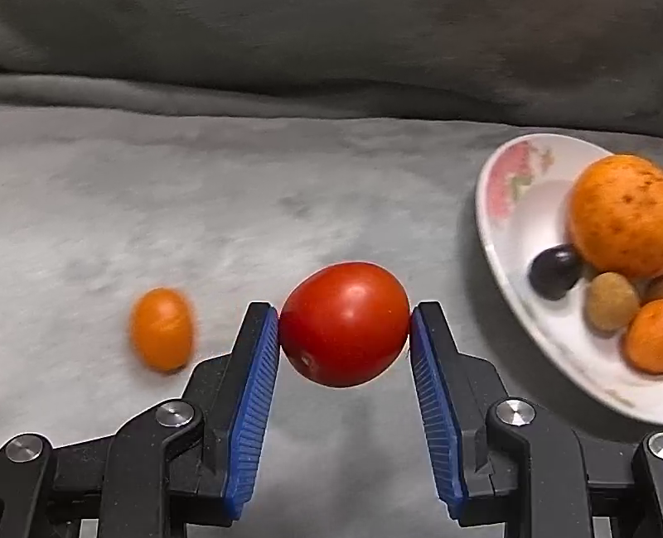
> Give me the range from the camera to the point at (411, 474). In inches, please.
It's 6.9in away.
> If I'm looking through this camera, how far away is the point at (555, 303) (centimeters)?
Looks like 23.6cm.
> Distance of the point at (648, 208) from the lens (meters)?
About 0.213m from the camera.
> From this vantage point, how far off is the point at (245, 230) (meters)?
That's 0.217m.
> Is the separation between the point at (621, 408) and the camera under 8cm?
nope
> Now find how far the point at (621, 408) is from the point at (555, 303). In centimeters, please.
They're about 7.4cm apart.
